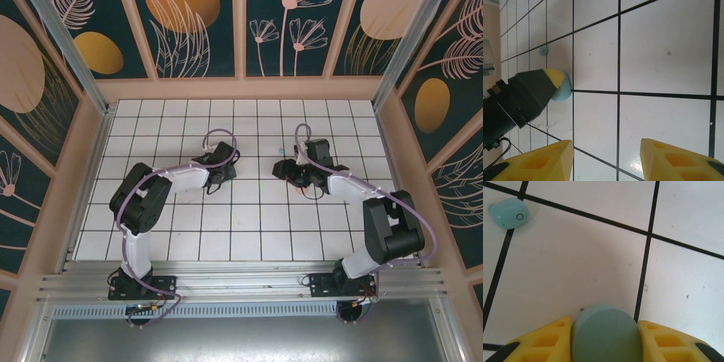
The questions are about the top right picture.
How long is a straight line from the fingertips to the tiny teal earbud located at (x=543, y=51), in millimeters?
286 mm
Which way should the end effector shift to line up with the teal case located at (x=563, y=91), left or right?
Left
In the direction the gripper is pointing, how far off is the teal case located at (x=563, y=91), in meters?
0.156 m
